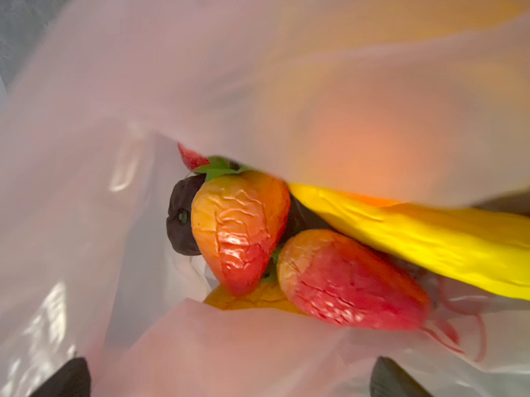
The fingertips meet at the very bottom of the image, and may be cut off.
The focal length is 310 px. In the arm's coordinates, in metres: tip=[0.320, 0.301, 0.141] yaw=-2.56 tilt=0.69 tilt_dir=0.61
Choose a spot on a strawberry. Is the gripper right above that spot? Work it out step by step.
Strawberry: pixel (340, 280)
Spot straight below the gripper: (330, 249)
Offset right in the picture: about 0.008 m
Offset up in the picture: about -0.009 m
Picture right, in the arm's axes = (cos(yaw), sin(yaw)) = (cos(-2.56), sin(-2.56)) = (-0.836, -0.549)
Picture up, in the arm's axes = (-sin(yaw), cos(yaw)) = (0.549, -0.836)
Move = offset right * picture right + offset up * picture up = 0.008 * (-0.836, -0.549) + (-0.009) * (0.549, -0.836) = (-0.012, 0.003) m
Goal = tip + move = (0.320, 0.301) + (-0.012, 0.003) = (0.308, 0.304) m
Distance to move = sqrt((-0.012)^2 + 0.003^2) = 0.012 m
Lined up (within 0.02 m)? 0.012 < 0.02, so yes
